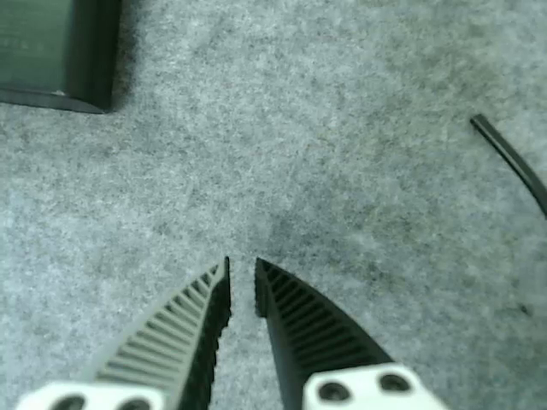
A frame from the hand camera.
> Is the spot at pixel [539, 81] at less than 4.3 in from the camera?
Nope.
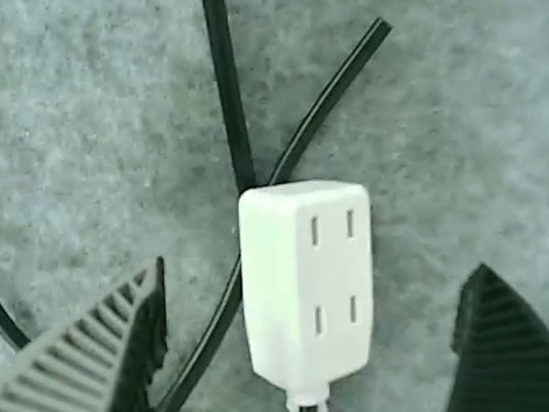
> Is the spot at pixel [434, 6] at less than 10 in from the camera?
Yep.
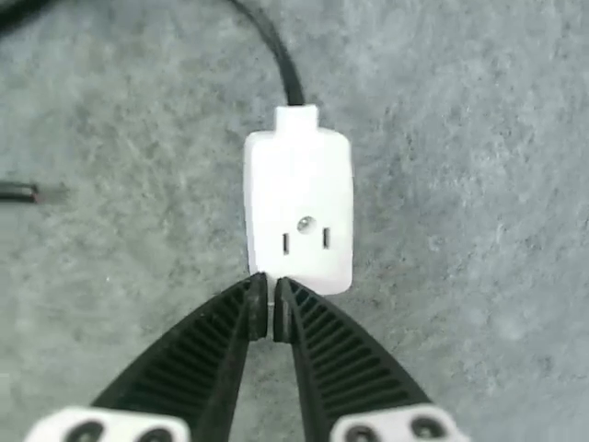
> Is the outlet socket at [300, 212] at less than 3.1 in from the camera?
Nope.
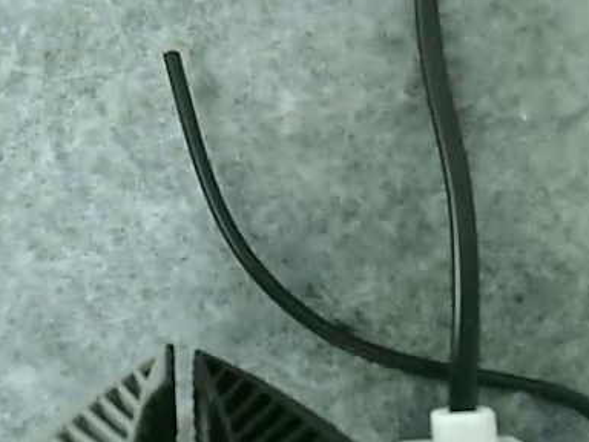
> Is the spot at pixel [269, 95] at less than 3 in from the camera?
Nope.
